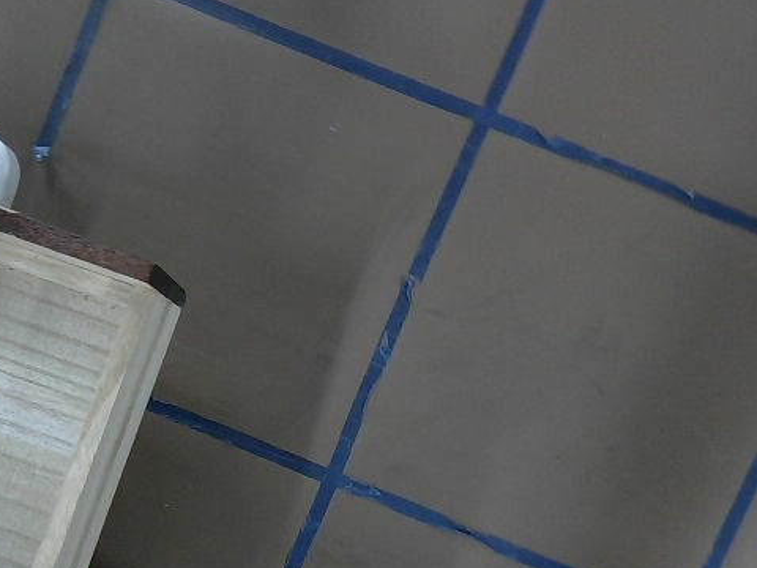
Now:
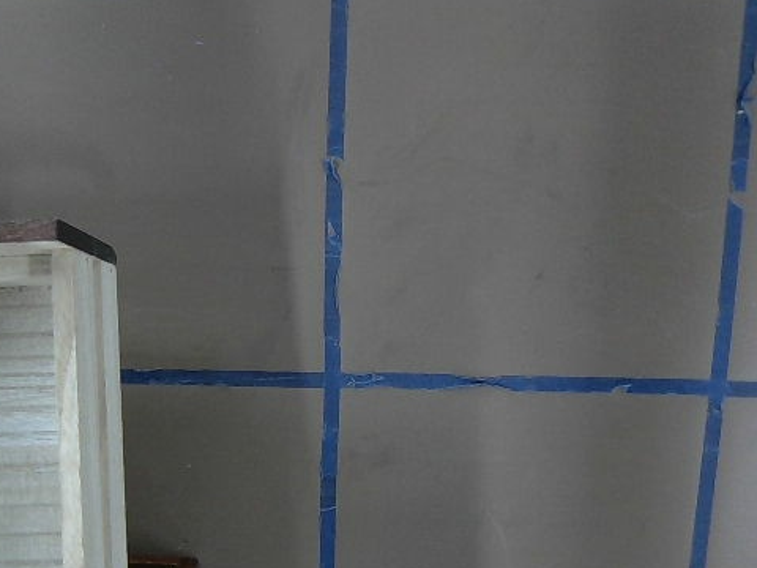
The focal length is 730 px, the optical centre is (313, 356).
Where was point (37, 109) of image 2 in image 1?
[159, 127]
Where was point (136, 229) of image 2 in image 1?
[206, 270]
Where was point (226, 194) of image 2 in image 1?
[301, 271]
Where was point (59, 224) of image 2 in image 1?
[154, 268]
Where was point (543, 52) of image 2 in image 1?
[637, 258]
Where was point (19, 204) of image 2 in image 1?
[108, 205]
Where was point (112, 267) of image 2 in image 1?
[178, 310]
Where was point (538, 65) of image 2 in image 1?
[629, 267]
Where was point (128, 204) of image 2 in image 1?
[208, 244]
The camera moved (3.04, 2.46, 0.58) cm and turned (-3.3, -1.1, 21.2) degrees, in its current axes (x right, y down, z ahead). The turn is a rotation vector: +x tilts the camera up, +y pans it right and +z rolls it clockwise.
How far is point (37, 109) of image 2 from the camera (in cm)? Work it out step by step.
Match in image 1: (159, 127)
Lens distortion: small
Without the rotation = (159, 127) rotated by (3.3, 1.1, -21.2) degrees = (90, 152)
Parallax in x = 90 - 37 = 53 px
Pixels from centre = 90 - 313 = -223 px
Depth = (focal length * move right - pixels from centre * move ahead) / parallax = (730 * 3.04 - (-223) * 0.58) / 53 = (2219.2 - (-129.34)) / 53 = 2348.54 / 53 = 44.3 cm
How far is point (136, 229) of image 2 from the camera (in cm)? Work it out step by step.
Match in image 1: (206, 270)
Lens distortion: small
Without the rotation = (206, 270) rotated by (3.3, 1.1, -21.2) degrees = (188, 271)
Parallax in x = 188 - 136 = 52 px
Pixels from centre = 188 - 313 = -125 px
Depth = (focal length * move right - pixels from centre * move ahead) / parallax = (730 * 3.04 - (-125) * 0.58) / 52 = (2219.2 - (-72.5)) / 52 = 2291.7 / 52 = 44.1 cm
